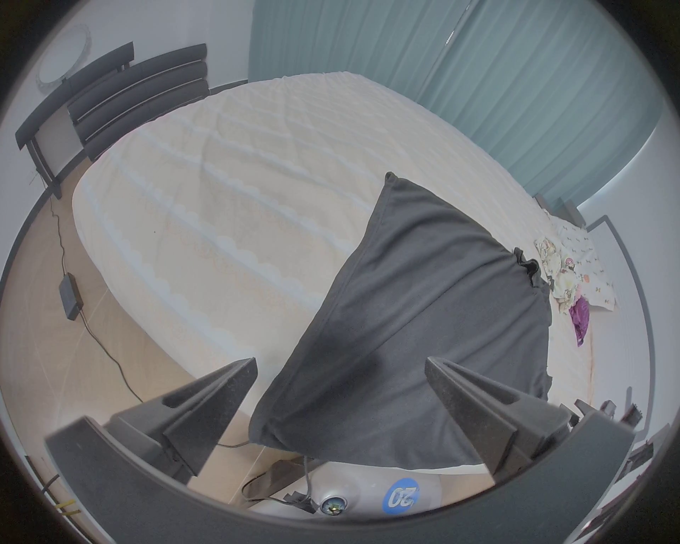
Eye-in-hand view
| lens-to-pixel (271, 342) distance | 15.4 centimeters |
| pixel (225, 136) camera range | 24.5 centimeters |
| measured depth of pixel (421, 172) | 35.0 centimeters |
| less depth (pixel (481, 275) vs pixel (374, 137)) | Pixel (481, 275) |
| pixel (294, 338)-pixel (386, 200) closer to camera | Pixel (294, 338) |
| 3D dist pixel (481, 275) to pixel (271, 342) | 33.3 centimeters |
